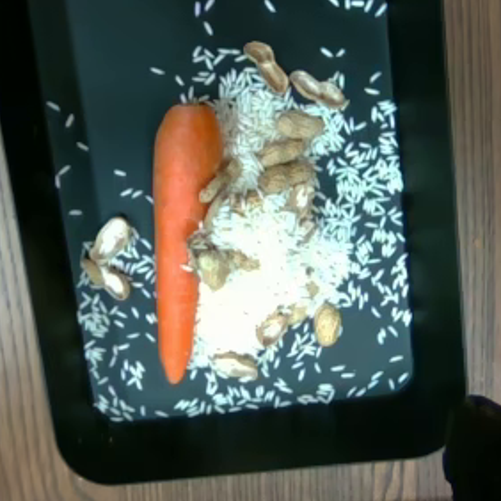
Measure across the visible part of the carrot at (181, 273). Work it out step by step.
Actual span ≈ 13.7 cm
Opposite edges: (176, 383), (190, 106)
Span in pixels = sqrt((190 - 176)^2 + (383 - 106)^2) = 277 px
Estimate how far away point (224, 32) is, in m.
0.271
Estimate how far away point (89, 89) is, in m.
0.279
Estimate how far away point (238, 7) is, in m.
0.269
